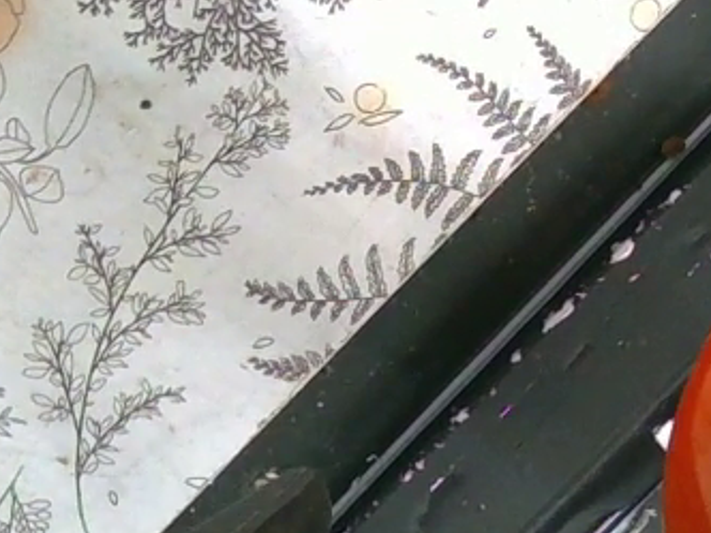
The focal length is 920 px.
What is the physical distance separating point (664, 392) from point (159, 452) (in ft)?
0.460

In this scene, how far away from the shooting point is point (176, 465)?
0.835 feet

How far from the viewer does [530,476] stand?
0.260 m

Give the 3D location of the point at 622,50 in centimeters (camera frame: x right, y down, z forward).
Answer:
(6.8, -5.6, 23.4)

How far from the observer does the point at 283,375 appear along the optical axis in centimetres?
25.0

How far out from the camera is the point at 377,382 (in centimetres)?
25.5

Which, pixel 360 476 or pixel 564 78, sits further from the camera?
pixel 360 476

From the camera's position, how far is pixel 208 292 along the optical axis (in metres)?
0.244

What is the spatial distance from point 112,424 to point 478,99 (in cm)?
12.5

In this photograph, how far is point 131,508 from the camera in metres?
0.257

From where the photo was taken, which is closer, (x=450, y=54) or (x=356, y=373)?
(x=450, y=54)

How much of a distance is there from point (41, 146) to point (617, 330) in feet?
0.494

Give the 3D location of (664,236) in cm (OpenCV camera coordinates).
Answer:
(8.5, -0.9, 24.5)

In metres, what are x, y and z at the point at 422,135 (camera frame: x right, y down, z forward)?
(0.018, -0.032, 0.237)

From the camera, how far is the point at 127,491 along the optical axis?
25.6 cm

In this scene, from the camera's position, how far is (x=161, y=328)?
246 mm

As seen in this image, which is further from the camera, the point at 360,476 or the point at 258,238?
the point at 360,476

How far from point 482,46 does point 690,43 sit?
5.6cm

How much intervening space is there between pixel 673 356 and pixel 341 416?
0.096 metres

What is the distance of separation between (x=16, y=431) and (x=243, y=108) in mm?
100

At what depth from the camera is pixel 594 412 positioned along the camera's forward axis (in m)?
0.256
